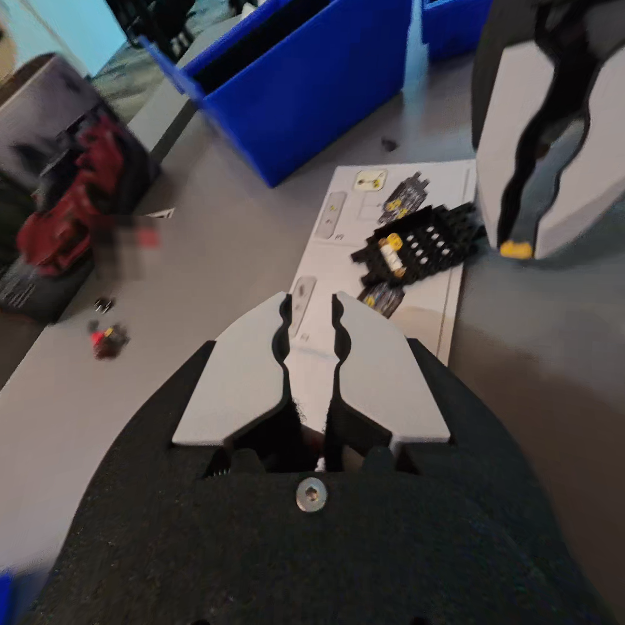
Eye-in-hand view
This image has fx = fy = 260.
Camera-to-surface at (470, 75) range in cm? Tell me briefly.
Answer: 26.9 cm, roughly.
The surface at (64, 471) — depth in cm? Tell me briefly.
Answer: About 22.3 cm from the camera.
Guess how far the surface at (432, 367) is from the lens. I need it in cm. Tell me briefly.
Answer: Depth: 8.3 cm.
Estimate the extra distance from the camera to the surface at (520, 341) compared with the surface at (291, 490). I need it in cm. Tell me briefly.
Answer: The surface at (520, 341) is 10.7 cm farther back.
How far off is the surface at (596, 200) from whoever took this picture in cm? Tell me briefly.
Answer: Maybe 11.5 cm.
